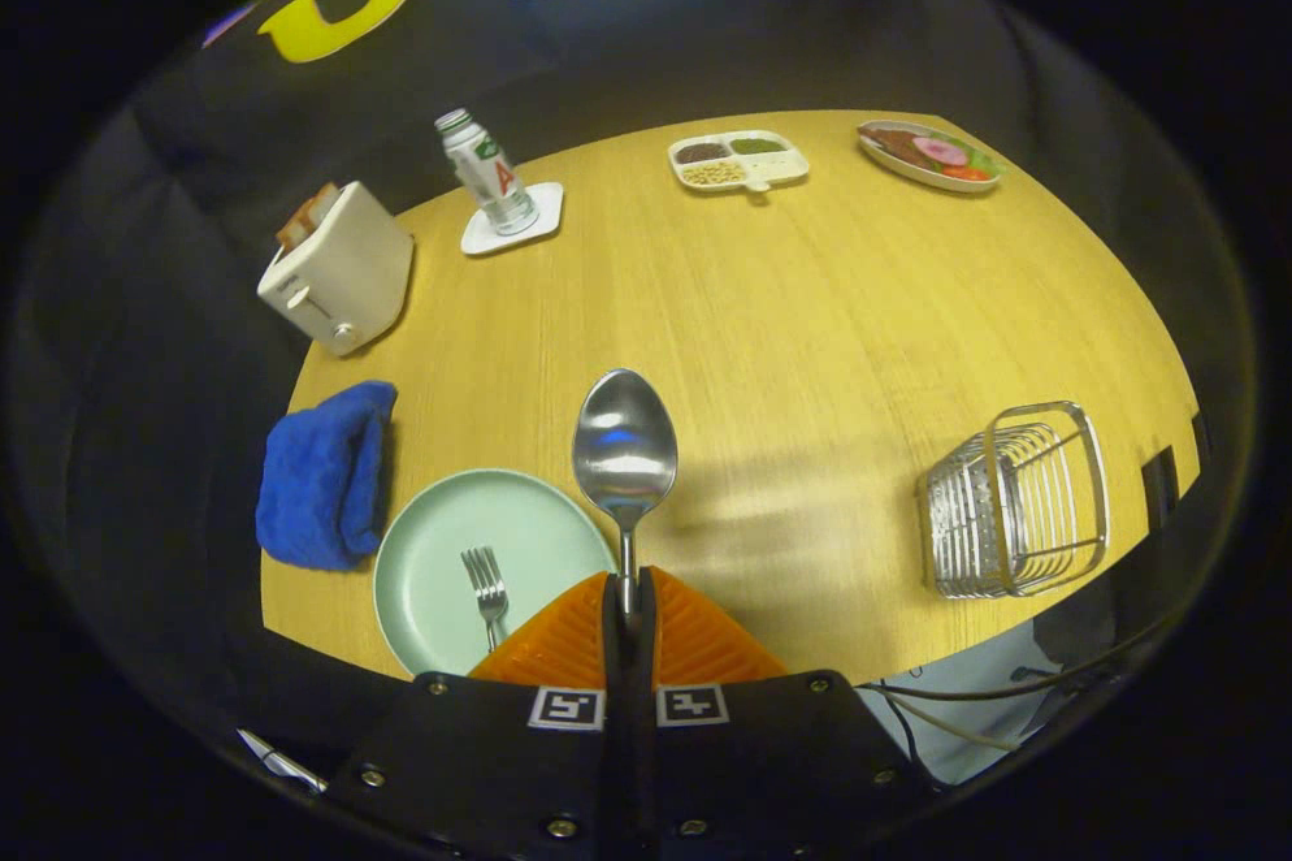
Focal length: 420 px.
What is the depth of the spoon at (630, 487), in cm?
15.6
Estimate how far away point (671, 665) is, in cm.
8.1
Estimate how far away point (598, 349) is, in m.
0.35
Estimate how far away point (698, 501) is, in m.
0.26
